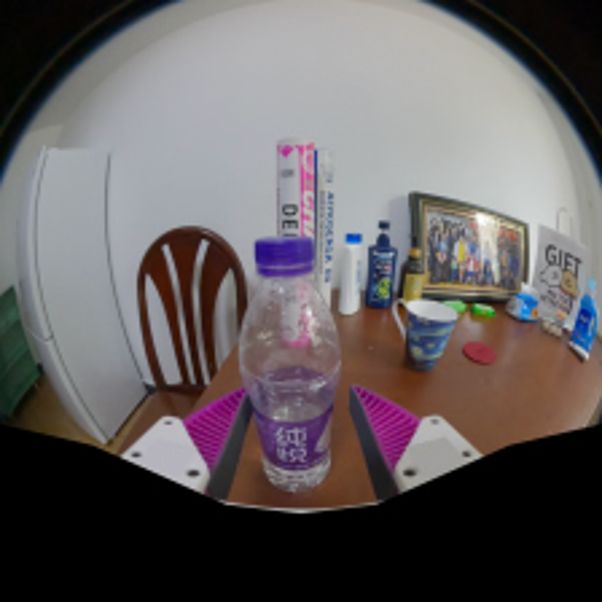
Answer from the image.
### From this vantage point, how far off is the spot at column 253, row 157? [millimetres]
Around 671 mm

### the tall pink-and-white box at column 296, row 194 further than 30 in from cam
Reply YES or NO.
NO

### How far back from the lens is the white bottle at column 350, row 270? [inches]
Around 21.9 in

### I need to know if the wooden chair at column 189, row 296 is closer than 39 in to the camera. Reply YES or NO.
YES

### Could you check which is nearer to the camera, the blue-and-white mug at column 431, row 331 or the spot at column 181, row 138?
The blue-and-white mug at column 431, row 331

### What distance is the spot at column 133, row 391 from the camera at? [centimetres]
Around 101.8 cm

